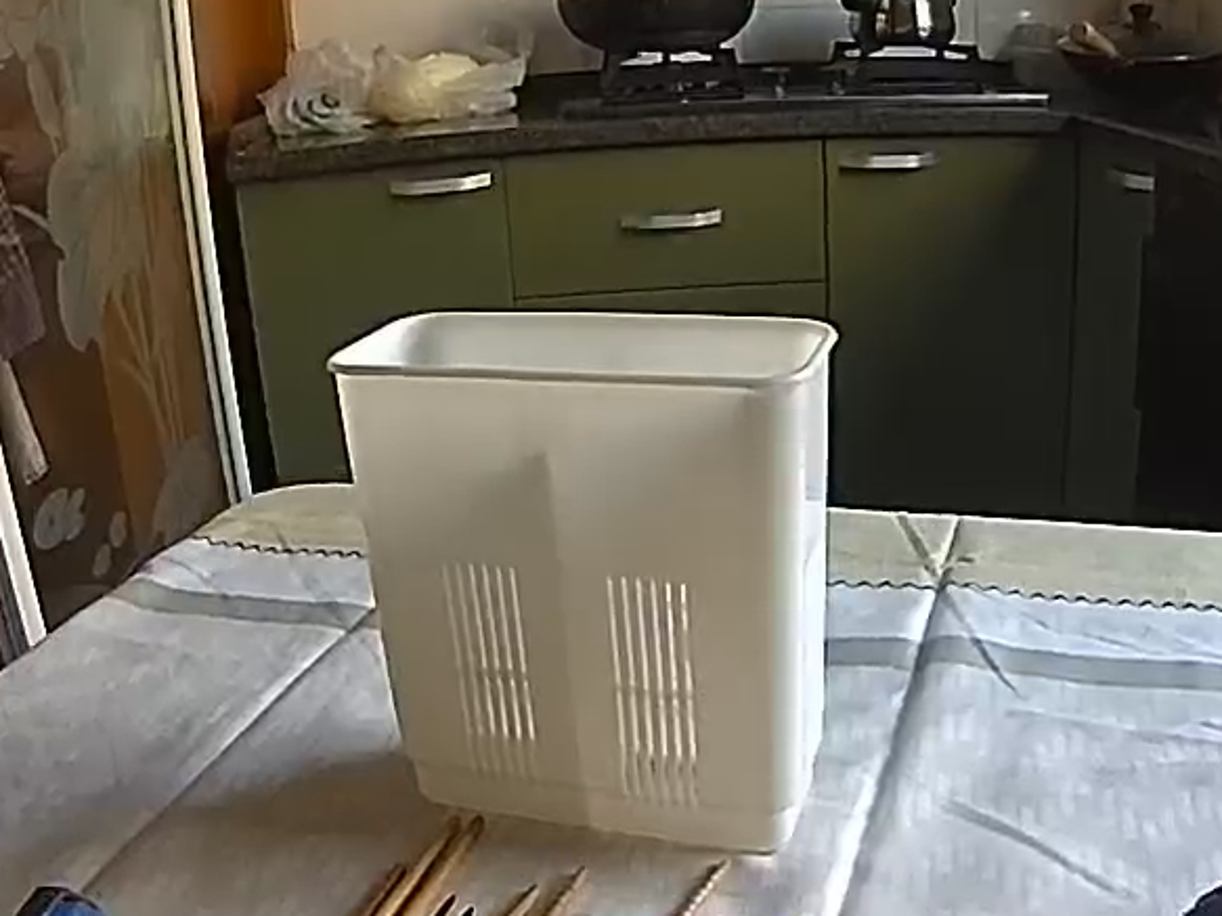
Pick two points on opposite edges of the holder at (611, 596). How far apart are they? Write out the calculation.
Actual size ≈ 16.7 cm
Edge pixels: (568, 828), (582, 312)
Apparent size = √((582 − 568)² + (828 − 312)²) = 516 px
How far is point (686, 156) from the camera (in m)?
1.82
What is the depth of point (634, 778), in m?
0.40
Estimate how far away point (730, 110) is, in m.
1.82
